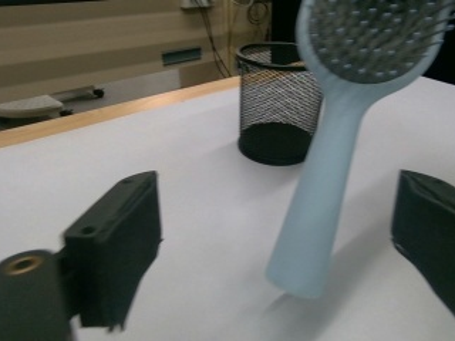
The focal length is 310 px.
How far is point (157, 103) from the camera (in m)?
0.472
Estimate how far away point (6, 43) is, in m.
1.081
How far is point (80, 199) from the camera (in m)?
0.260
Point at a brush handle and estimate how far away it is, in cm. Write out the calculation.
Pixel: (300, 259)
Edges: (291, 294), (346, 101)
Size in pixels = √((346 − 291)² + (294 − 101)²) = 201 px
Physical size ≈ 10.0 cm
Distance = focal length × physical size ÷ size in pixels = 310 × 10.0 ÷ 201 = 15.4 cm
